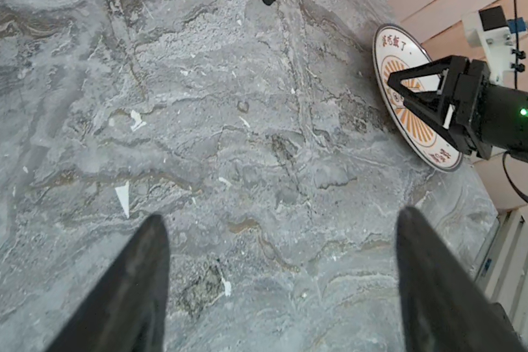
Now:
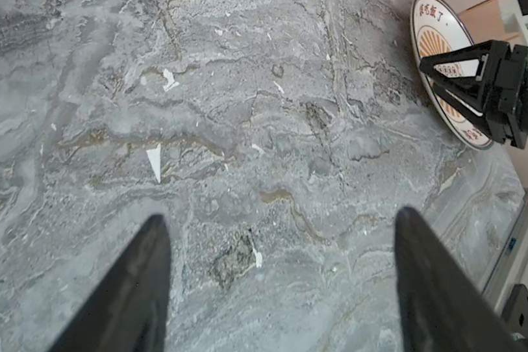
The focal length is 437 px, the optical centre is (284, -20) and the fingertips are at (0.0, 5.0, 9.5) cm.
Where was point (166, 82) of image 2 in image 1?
[134, 123]
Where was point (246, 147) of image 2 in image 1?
[213, 181]
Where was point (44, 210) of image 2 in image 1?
[16, 249]
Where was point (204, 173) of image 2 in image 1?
[172, 206]
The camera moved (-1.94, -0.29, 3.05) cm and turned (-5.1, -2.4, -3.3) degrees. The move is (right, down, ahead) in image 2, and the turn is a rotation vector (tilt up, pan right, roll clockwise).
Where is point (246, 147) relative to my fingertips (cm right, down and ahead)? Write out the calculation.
Match in image 1: (213, 181)
Lens distortion: small
With the camera's turn undone = (213, 181) rotated by (5.1, 2.4, 3.3) degrees = (224, 131)
Parallax in x = 224 - 246 = -22 px
Pixels from centre = 224 - 284 = -60 px
Depth = (focal length * move right - pixels from centre * move ahead) / parallax = (437 * (-1.94) - (-60) * 3.05) / (-22) = (-847.78 - (-183)) / (-22) = -664.78 / (-22) = 30.2 cm
Right of the camera ≈ -2.6 cm
Down from the camera ≈ 10.8 cm
Offset = (right, down, depth) - fingertips = (-2.6, 10.8, 30.2) - (0.0, 5.0, 9.5) = (-2.6, 5.8, 20.7) cm
Would the fingertips close on that exact spot? no
